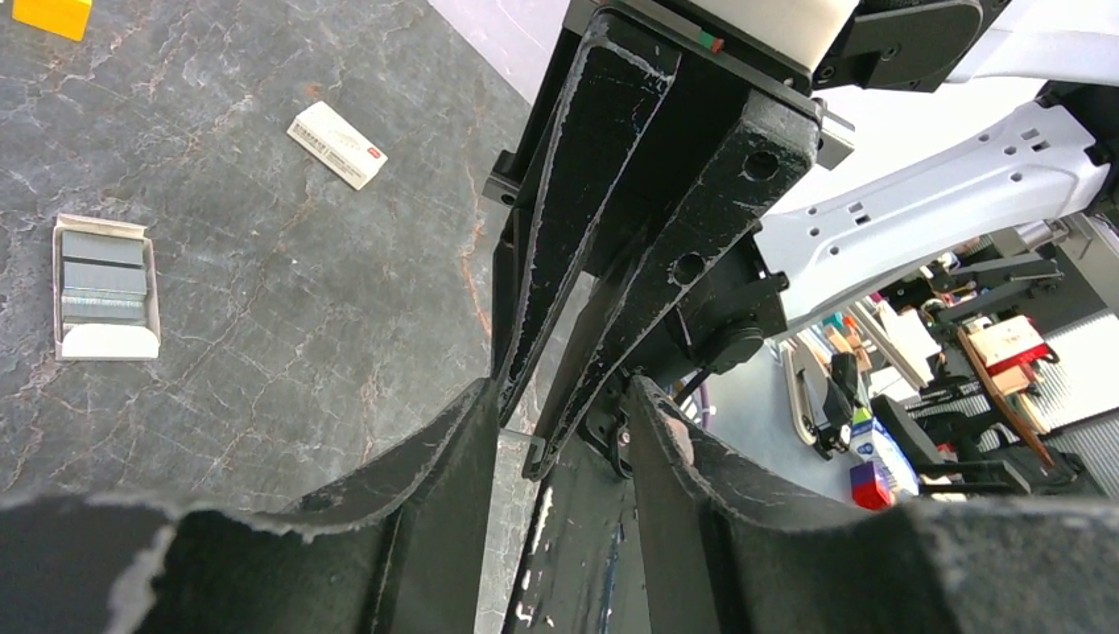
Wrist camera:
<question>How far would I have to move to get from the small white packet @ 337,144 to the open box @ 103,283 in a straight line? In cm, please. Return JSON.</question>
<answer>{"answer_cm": 17.0}</answer>
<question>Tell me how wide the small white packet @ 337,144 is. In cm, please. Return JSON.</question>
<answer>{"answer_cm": 3.1}</answer>
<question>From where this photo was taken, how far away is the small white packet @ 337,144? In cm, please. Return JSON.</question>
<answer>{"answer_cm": 36.1}</answer>
